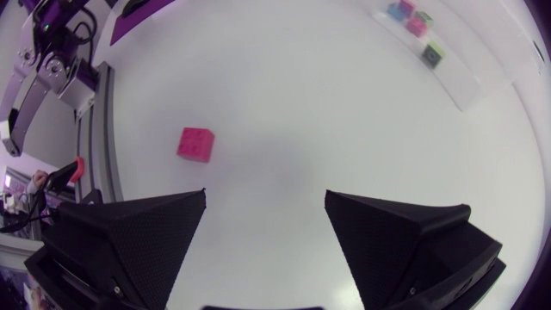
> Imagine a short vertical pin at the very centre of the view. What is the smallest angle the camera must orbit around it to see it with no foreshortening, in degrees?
73
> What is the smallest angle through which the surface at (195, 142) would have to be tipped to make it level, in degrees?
2
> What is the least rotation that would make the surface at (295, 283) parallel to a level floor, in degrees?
0
